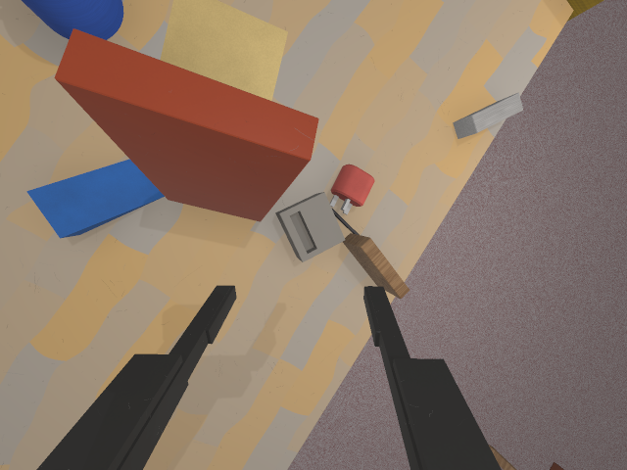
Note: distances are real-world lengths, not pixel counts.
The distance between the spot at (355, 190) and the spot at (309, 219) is 7 centimetres.
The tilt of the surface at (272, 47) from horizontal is 0°.
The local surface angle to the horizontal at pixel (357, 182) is 1°.
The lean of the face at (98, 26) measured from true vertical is 0°.
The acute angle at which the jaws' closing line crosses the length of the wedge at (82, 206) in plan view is 26°.
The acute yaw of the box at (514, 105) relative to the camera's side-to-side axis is 26°.
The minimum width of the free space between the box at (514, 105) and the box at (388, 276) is 22 centimetres.
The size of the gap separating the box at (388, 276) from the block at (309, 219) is 1 centimetre.
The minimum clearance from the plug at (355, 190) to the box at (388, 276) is 3 centimetres.
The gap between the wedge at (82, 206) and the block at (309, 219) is 13 centimetres.
